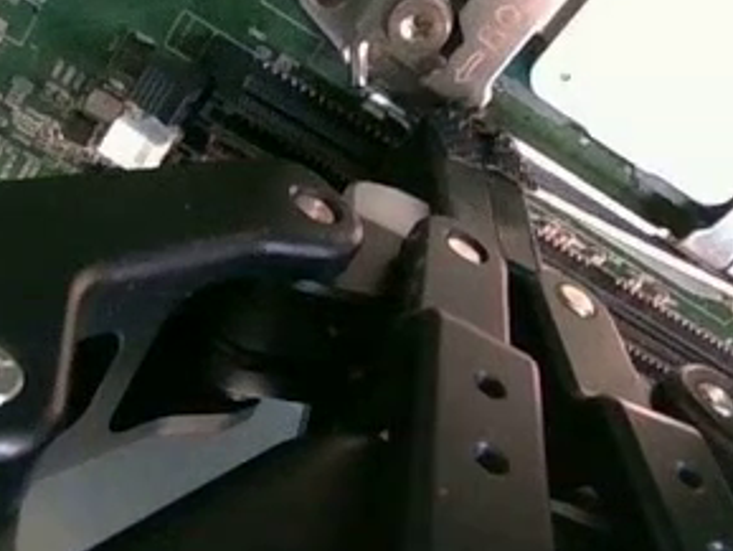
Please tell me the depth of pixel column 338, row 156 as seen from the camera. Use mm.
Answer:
From the lens, pixel column 338, row 156 is about 157 mm away.
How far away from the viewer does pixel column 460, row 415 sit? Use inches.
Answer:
The distance from the camera to pixel column 460, row 415 is 3.4 in.
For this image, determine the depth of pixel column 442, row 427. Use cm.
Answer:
From the lens, pixel column 442, row 427 is about 8.4 cm away.
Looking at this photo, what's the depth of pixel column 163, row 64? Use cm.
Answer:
The depth of pixel column 163, row 64 is 13.5 cm.
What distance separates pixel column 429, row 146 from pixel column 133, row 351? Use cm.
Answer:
A straight line from pixel column 429, row 146 to pixel column 133, row 351 would be 6.3 cm long.
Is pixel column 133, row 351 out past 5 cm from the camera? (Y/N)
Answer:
Y
